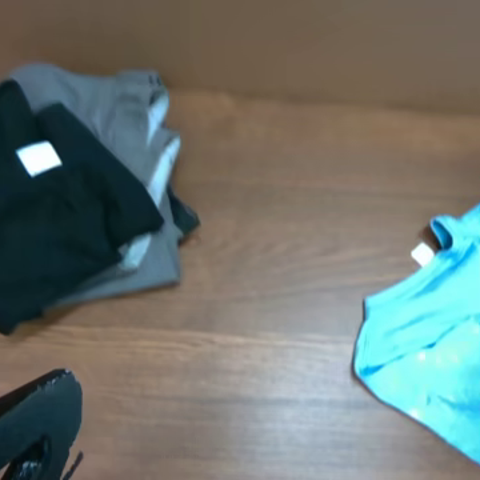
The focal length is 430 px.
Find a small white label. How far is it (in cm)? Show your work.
Location: (39, 158)
Opposite edges: (22, 164), (54, 151)
Size in the image = √((54 − 22)² + (164 − 151)²) = 35 px
Actual size ≈ 3.4 cm
Depth = focal length × actual size ÷ size in the image = 430 × 3.4 ÷ 35 = 41.8 cm
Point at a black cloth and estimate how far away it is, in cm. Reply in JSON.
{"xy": [30, 232], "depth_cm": 43.9}
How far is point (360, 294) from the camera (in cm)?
54.7
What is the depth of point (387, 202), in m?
0.612
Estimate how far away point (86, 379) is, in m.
0.474
